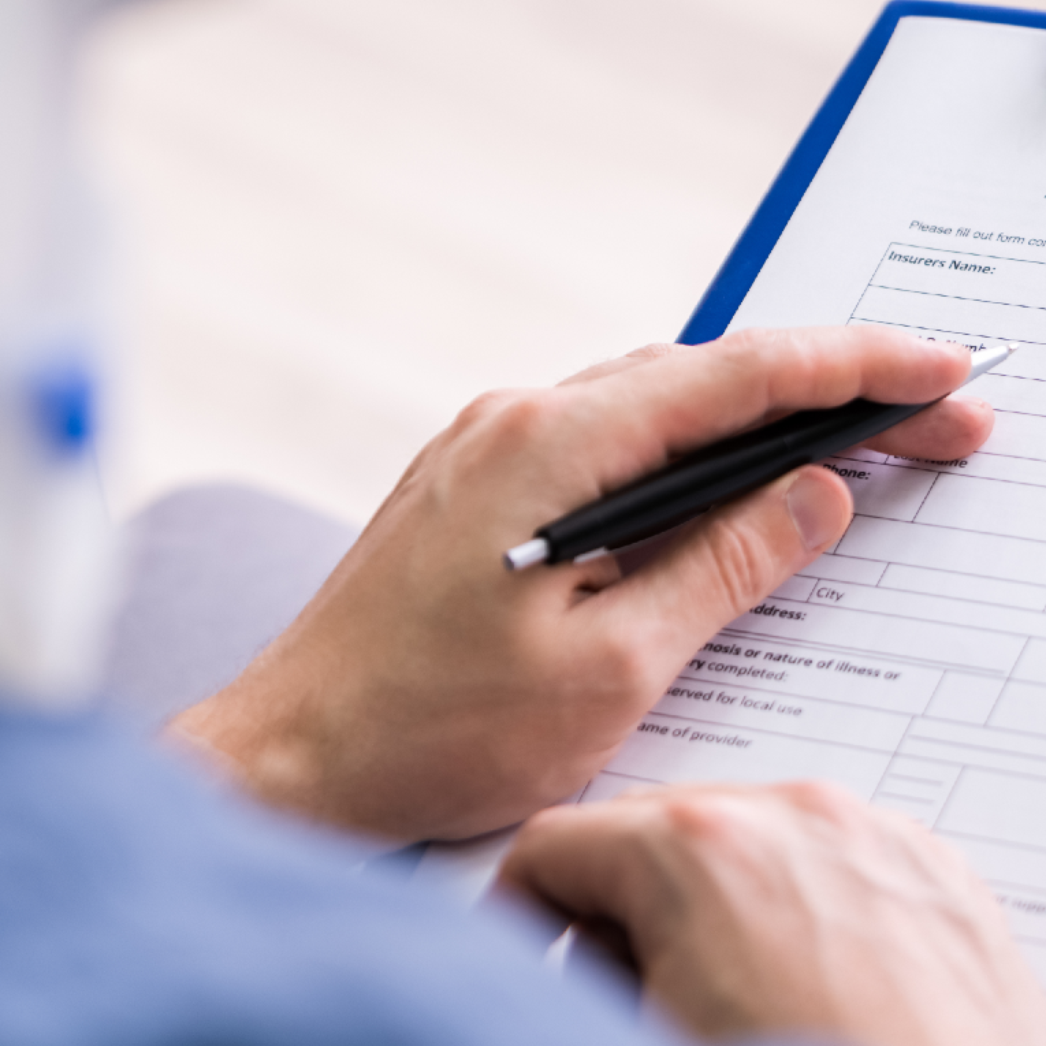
From where the picture was taken, the black pen at <721, 475> is about 84 centimeters away.
